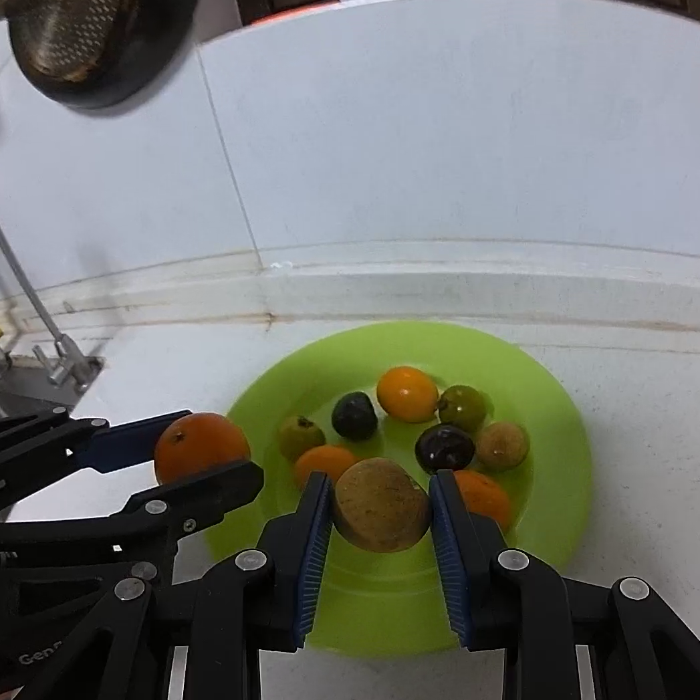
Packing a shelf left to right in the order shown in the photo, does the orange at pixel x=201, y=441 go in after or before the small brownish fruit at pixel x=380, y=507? before
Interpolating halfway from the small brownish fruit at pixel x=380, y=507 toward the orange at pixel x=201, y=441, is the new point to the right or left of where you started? left
